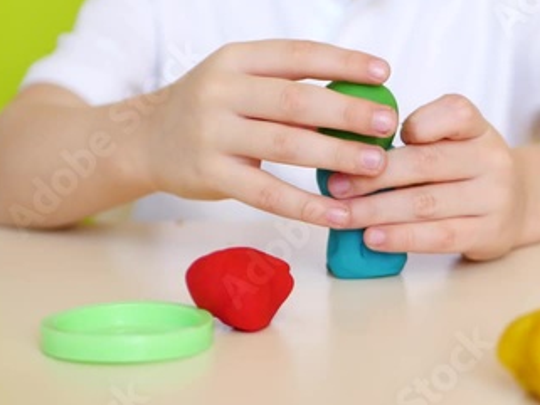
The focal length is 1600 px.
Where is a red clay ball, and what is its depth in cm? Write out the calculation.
Location: (239, 286)
Edge pixels: (185, 278), (290, 293)
Apparent span = √((290 − 185)² + (293 − 278)²) = 106 px
Physical span ≈ 4.7 cm
Distance from the camera = focal length × physical span ÷ apparent span = 1600 × 4.7 ÷ 106 = 70.9 cm
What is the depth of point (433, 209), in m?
0.829
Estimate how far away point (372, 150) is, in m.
0.780
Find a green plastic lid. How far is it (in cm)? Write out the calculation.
Location: (127, 333)
Edge pixels: (41, 335), (211, 330)
Apparent span = √((211 − 41)² + (335 − 330)²) = 170 px
Physical span ≈ 7.1 cm
Distance from the camera = focal length × physical span ÷ apparent span = 1600 × 7.1 ÷ 170 = 66.8 cm
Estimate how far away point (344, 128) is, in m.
0.779
